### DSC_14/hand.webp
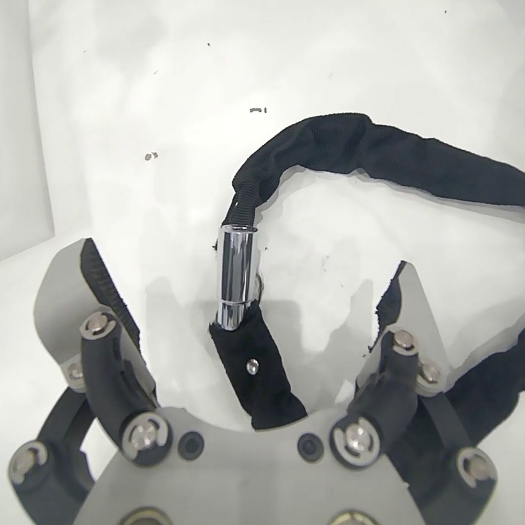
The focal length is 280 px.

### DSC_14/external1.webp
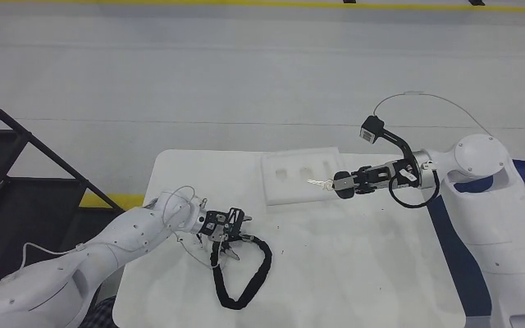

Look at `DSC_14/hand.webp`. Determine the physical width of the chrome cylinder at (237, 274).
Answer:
0.8 inches
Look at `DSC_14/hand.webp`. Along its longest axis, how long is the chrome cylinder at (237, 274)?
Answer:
1.9 inches
